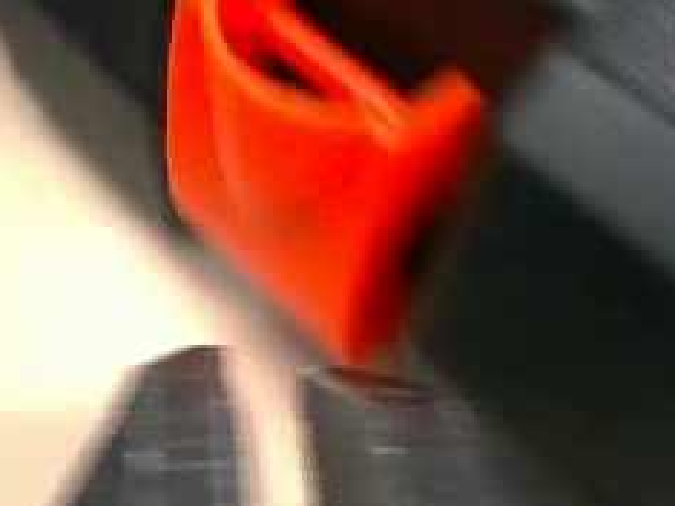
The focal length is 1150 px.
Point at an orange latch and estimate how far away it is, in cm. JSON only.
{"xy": [308, 171], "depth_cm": 10.7}
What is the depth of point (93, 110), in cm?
15.2
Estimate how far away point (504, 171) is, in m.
0.097
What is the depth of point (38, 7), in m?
0.145
